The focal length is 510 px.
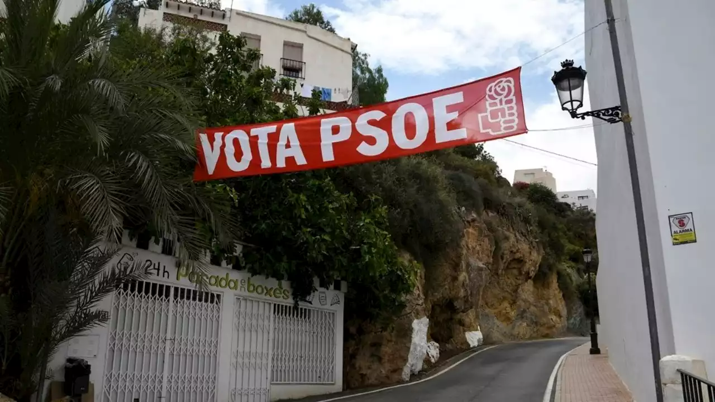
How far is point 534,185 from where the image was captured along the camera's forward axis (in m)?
54.4

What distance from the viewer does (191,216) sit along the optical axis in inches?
344

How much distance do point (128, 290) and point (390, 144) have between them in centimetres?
528

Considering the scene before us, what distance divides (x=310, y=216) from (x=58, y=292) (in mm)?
6279

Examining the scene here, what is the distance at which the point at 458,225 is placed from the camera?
24.1m

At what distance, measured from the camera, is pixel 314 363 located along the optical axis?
43.2 ft

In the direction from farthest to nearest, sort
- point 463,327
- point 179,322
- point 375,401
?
point 463,327 → point 375,401 → point 179,322

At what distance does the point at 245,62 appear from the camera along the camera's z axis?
14258 mm

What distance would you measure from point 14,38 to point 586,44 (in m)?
13.4

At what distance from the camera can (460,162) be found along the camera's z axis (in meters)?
34.6

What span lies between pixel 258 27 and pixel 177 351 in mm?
23756

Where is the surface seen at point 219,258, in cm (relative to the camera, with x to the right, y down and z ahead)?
(-288, 120, 1074)

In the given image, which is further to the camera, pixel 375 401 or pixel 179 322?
pixel 375 401

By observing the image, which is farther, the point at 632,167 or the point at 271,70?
the point at 271,70

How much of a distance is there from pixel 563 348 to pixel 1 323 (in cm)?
2529

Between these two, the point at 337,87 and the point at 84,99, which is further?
the point at 337,87

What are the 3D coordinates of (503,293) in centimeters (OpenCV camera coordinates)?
(978, 619, 3441)

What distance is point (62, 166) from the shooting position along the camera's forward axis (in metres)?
6.63

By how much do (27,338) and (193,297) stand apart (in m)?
3.84

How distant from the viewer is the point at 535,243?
3853 centimetres

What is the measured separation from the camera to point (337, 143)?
7.48 meters

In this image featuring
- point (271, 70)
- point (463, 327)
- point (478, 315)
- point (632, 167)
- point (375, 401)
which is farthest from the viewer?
point (478, 315)

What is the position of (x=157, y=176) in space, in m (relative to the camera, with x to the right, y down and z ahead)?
(-2.68, -0.33, 6.89)
